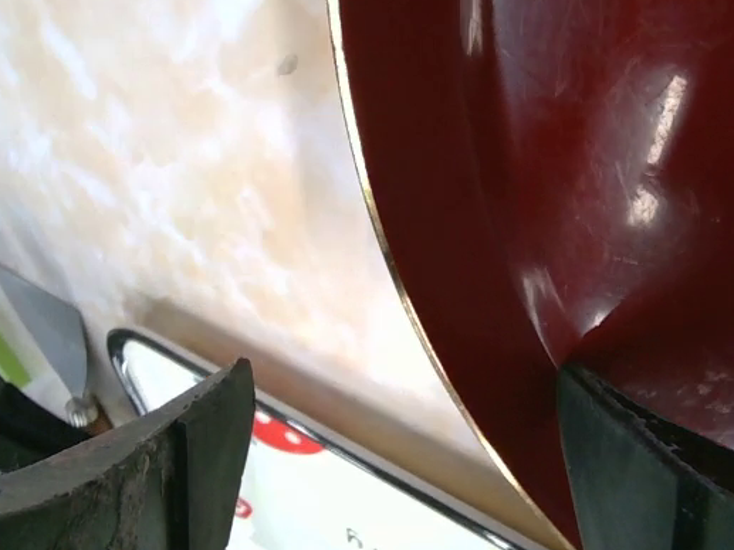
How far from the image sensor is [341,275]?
0.185 meters

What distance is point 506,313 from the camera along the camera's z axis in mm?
129

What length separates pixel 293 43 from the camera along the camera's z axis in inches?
5.74

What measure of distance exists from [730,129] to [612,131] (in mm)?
20

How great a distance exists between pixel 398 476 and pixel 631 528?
127 mm

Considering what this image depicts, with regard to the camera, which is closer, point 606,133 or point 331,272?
point 606,133

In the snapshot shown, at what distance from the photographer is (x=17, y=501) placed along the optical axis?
0.072 m

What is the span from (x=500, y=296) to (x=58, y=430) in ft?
1.071

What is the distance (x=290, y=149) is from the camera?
6.59 inches

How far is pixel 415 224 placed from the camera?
11.7 centimetres

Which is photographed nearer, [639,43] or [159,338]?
[639,43]

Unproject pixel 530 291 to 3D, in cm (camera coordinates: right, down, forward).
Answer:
(3.5, 0.4, 13.0)

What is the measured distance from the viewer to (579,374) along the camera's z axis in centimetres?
12.8

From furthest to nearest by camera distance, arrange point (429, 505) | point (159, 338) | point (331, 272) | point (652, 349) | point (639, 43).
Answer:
1. point (159, 338)
2. point (429, 505)
3. point (331, 272)
4. point (652, 349)
5. point (639, 43)

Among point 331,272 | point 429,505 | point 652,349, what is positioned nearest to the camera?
point 652,349

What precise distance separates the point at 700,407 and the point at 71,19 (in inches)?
8.00

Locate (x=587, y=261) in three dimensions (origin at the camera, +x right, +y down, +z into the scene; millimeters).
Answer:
(45, -3, 123)

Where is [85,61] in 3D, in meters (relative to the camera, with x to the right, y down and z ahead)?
(-0.089, -0.068, 0.204)

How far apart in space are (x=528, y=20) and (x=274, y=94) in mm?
74

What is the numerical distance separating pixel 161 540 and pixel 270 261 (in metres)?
0.118

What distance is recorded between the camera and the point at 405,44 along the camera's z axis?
0.106 metres

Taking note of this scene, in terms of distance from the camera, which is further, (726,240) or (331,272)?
(331,272)

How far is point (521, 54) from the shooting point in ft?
0.362
